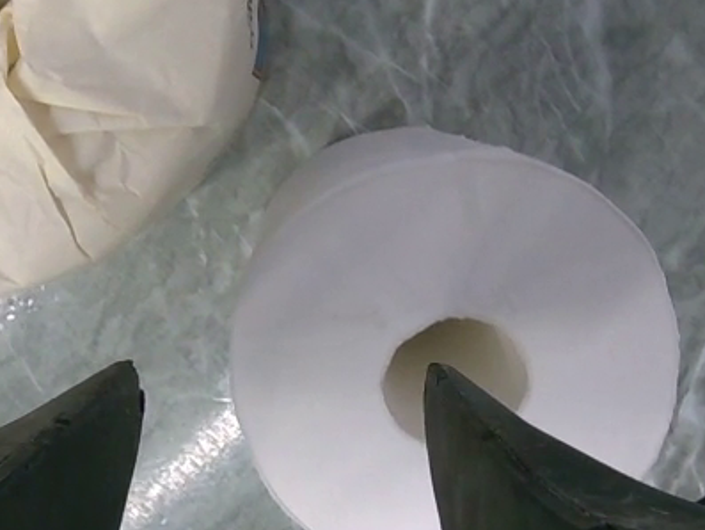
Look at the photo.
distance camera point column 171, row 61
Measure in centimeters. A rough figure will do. 14
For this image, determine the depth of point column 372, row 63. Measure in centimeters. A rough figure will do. 25
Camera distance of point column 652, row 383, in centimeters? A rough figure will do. 17
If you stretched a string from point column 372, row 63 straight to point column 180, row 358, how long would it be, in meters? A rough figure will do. 0.13
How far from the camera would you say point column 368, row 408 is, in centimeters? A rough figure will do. 17
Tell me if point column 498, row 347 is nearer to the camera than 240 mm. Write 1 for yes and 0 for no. 1
